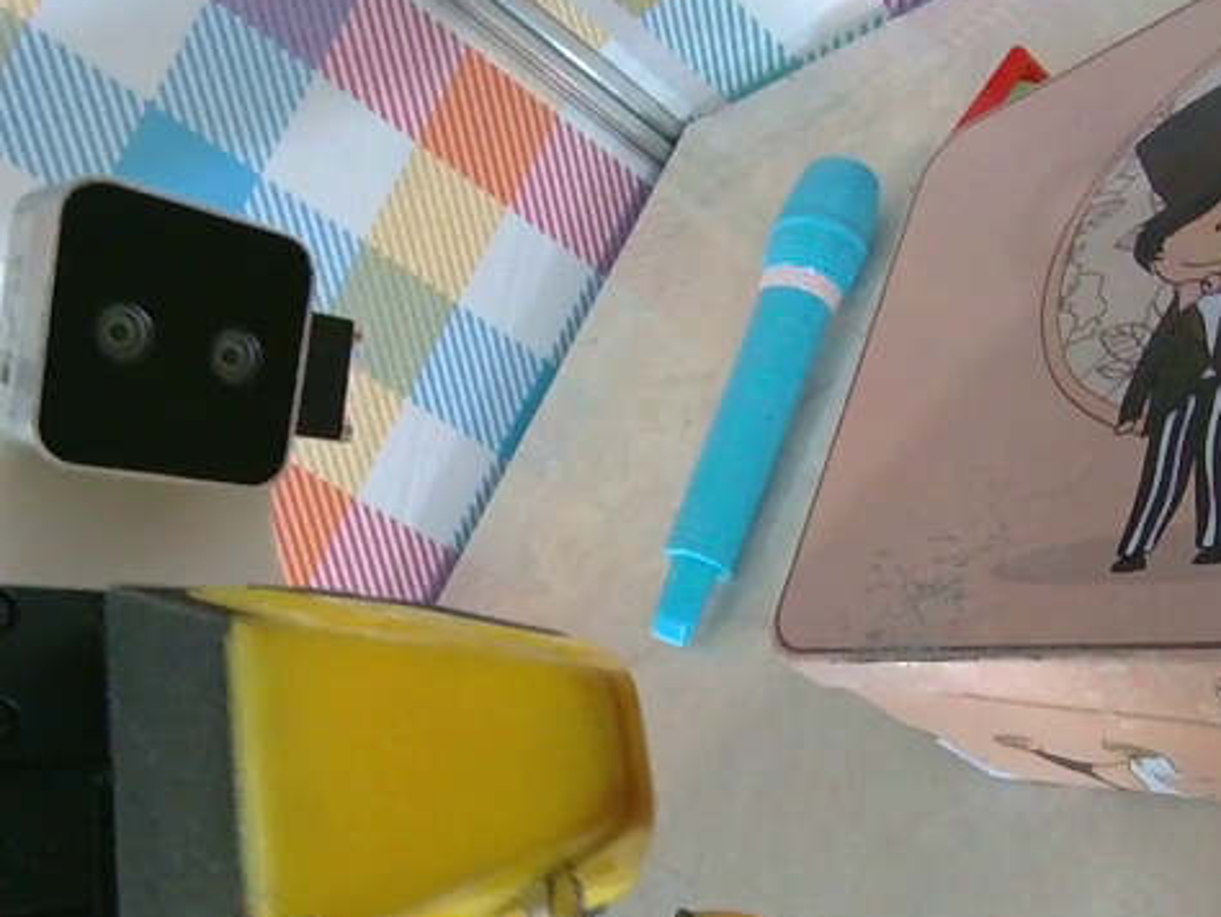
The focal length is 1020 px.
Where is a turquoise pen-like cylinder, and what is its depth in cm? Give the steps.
Position in the image: (817, 248)
Opposite edges: (654, 633), (853, 161)
Size in pixels = sqrt((853 - 654)**2 + (633 - 161)**2) = 512 px
Physical size ~ 23.5 cm
Distance = focal length * physical size / size in pixels = 1020 * 23.5 / 512 = 46.8 cm
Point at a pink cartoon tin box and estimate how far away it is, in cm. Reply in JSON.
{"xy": [1057, 560], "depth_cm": 20.6}
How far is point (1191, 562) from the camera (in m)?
0.182
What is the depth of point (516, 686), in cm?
9.6
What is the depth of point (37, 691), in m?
0.135
